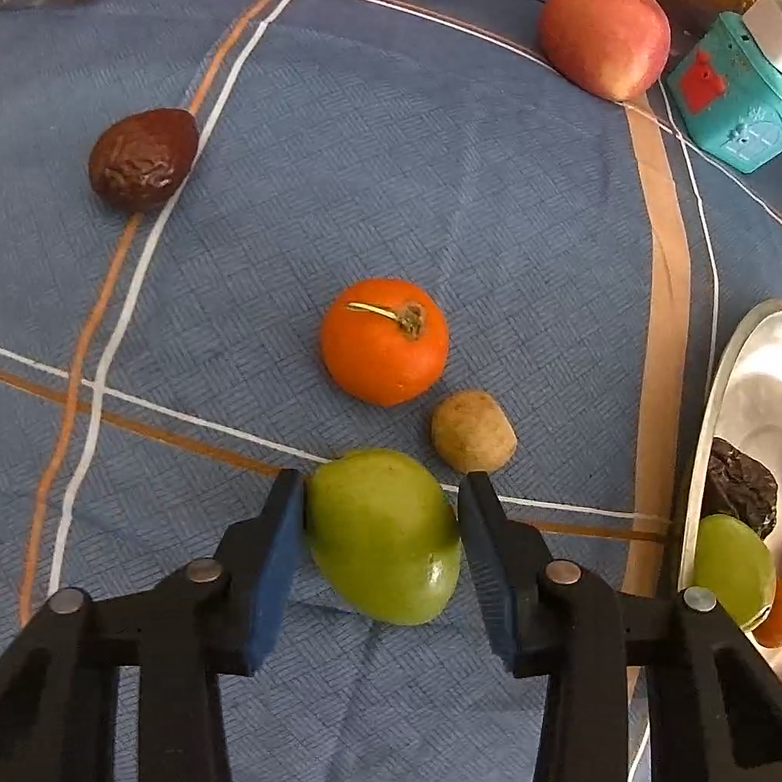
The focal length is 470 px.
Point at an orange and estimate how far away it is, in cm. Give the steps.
Location: (384, 338)
Opposite edges: (320, 342), (448, 342)
Span in the image = 448 - 320 = 128 px
Actual span ~ 3.5 cm
Distance from the camera = focal length * actual span / span in the image = 470 * 3.5 / 128 = 12.9 cm
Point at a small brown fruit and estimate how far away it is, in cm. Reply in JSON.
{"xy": [141, 158], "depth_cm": 12.2}
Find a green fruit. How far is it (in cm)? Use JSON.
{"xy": [379, 518], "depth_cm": 10.6}
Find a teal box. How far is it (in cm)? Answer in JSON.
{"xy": [741, 110], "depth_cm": 18.4}
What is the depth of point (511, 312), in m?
0.157
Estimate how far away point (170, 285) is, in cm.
13.7
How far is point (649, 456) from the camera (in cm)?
15.7
